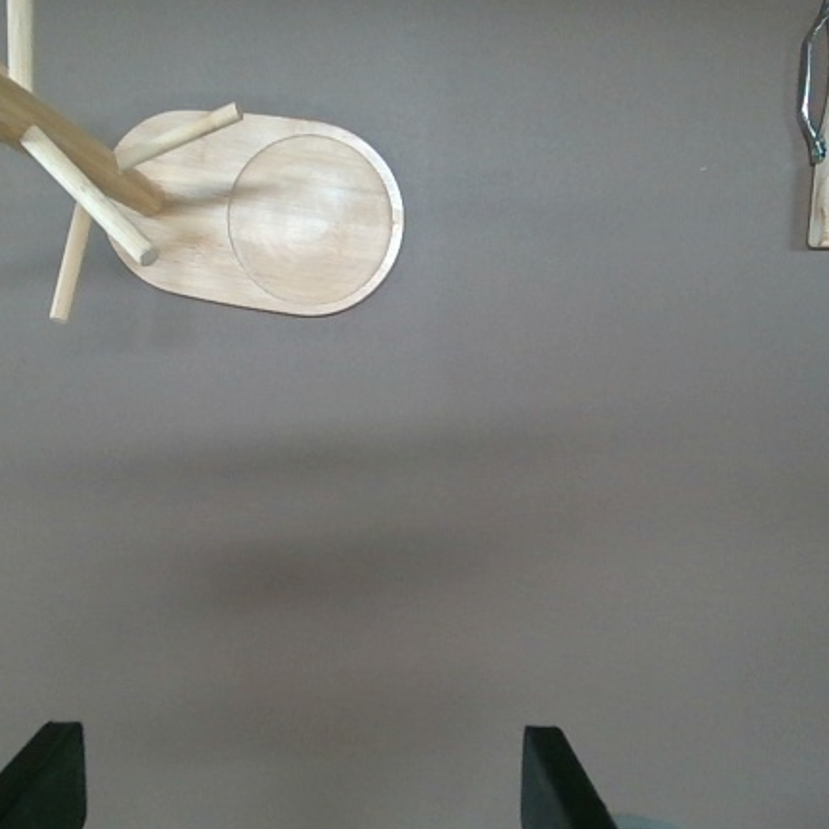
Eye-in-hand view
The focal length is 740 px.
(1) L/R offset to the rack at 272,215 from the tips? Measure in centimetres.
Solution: Left: 4.9cm.
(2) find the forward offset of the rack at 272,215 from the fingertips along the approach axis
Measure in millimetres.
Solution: 391mm.
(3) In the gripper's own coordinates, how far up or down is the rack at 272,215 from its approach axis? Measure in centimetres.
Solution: Up: 20.3cm.
